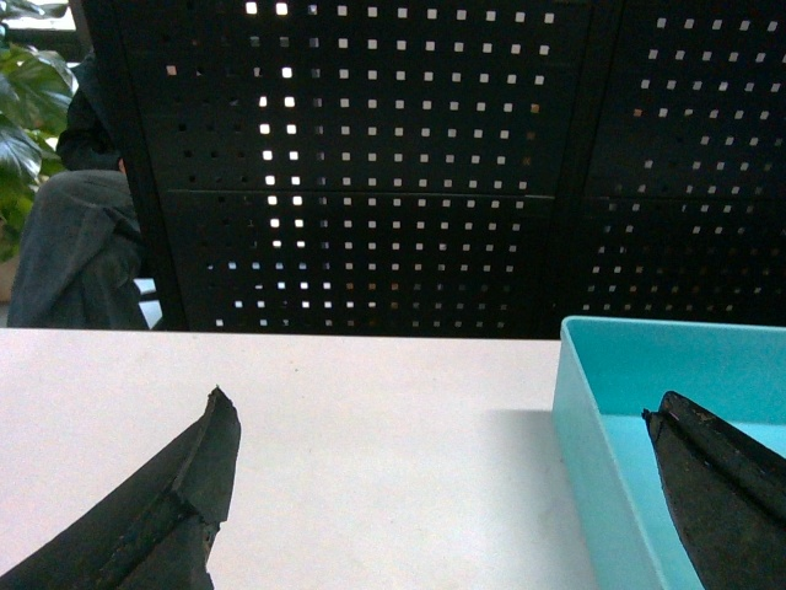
**Would the gripper have to move left or right to meet the ribbed blue crate at (593, 411)?
A: right
B: left**
A

**How far to go forward till I'm level with the ribbed blue crate at (593, 411)?
A: 16.7 centimeters
B: 8.0 centimeters**
A

